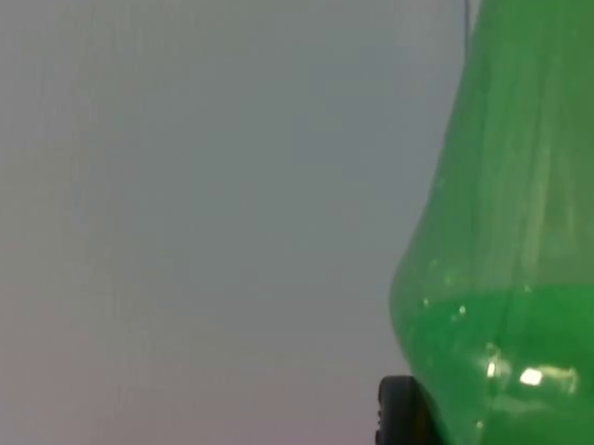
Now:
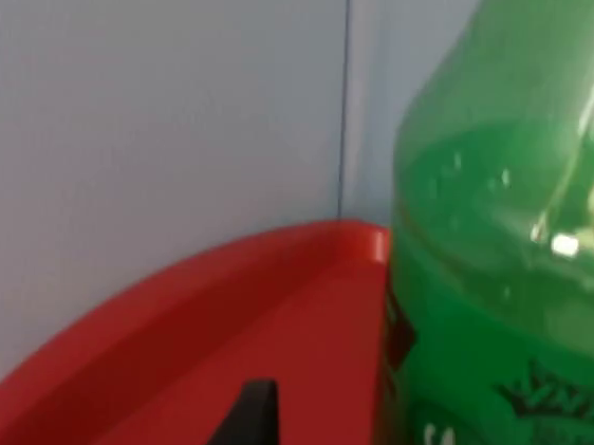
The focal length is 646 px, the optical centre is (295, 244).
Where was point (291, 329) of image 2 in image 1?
out of view
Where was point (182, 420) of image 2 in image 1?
out of view
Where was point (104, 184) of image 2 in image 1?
out of view
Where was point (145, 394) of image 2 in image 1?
out of view
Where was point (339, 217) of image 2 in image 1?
out of view
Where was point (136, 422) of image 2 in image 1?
out of view
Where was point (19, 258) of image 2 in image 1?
out of view
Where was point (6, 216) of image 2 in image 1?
out of view
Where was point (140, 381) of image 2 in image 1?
out of view
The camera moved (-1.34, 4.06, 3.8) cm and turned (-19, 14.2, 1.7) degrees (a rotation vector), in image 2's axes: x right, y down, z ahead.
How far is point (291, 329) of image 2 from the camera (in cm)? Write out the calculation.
In image 1: out of view, so can't triangulate
Depth ≈ 28.2 cm
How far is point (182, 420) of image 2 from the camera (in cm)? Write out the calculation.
In image 1: out of view, so can't triangulate
Depth ≈ 24.4 cm
